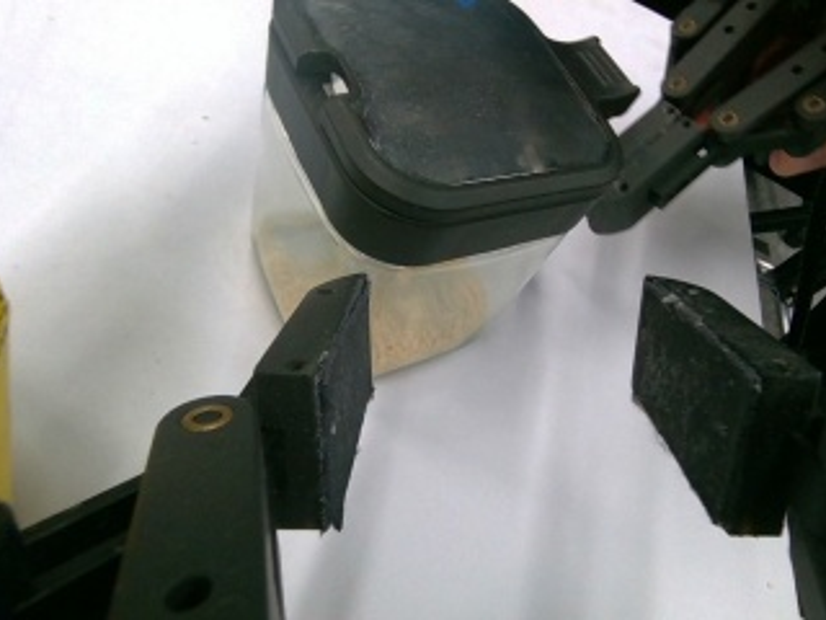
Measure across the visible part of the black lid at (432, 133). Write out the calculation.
True size ≈ 8.0 cm
Endpoints: (290, 133), (610, 133)
Size in the image = 610 - 290 = 320 px
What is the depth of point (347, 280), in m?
0.104
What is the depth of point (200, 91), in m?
0.218
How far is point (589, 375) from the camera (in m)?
0.213
